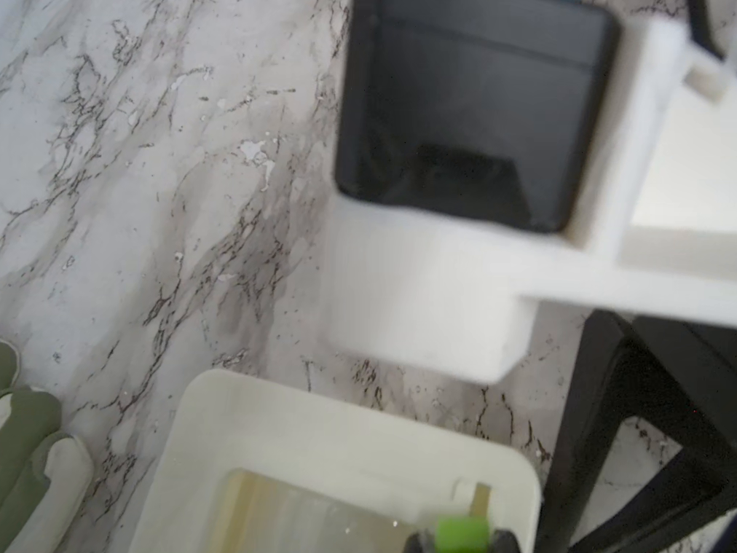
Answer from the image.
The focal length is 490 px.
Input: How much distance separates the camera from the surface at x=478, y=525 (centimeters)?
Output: Approximately 8.9 cm.
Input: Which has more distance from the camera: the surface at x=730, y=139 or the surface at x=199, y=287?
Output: The surface at x=199, y=287.
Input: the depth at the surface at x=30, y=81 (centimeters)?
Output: Approximately 32.3 cm.
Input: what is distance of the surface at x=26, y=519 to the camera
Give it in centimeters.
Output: Approximately 22.0 cm.
